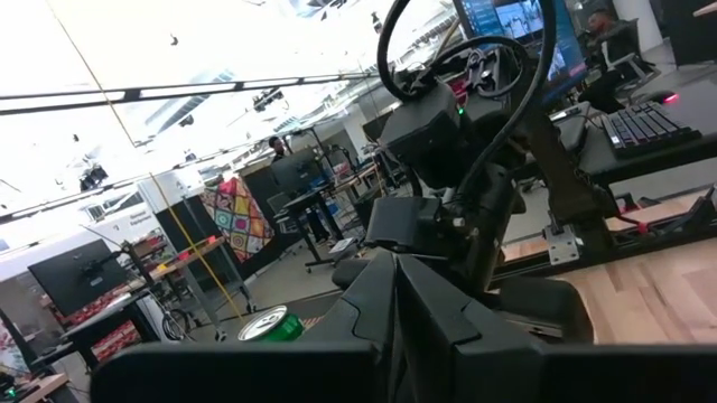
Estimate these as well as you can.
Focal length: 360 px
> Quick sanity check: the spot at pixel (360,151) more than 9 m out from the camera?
No.
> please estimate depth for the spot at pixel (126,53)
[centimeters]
344.8
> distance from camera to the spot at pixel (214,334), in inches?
151.2
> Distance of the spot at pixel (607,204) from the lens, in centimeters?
62.7
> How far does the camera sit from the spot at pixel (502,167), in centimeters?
30.3
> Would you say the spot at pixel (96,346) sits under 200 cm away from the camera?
No.
